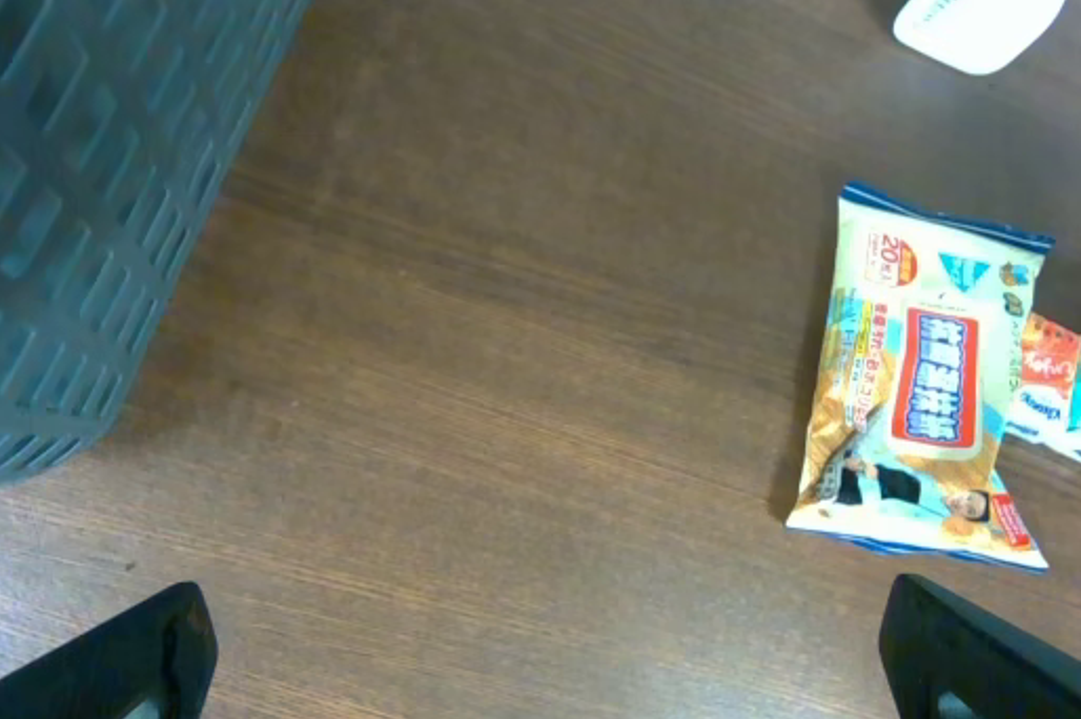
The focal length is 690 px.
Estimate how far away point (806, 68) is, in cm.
46.8
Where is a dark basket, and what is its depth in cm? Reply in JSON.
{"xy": [68, 101], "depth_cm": 18.6}
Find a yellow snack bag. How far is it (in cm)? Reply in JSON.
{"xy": [903, 492], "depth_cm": 38.1}
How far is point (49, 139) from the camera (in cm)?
18.4
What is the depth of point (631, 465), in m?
0.387
